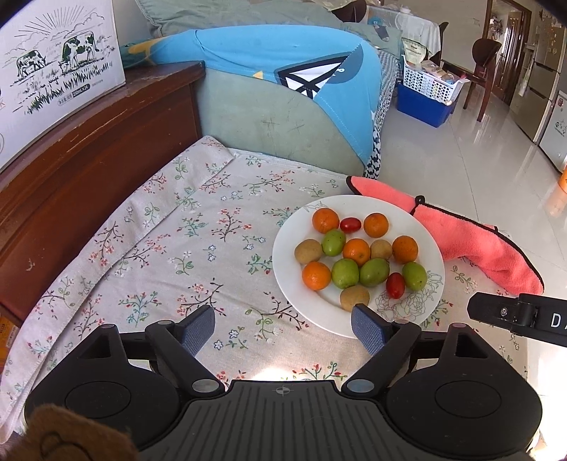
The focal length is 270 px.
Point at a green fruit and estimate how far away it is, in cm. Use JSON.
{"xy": [345, 269], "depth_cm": 26.6}
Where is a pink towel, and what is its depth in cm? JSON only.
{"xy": [459, 235], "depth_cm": 29.4}
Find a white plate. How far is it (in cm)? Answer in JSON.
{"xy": [319, 307], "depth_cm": 25.9}
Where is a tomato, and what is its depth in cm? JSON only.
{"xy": [394, 284], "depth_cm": 26.0}
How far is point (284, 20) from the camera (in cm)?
84.7
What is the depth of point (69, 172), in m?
0.226
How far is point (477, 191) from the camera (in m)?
0.988
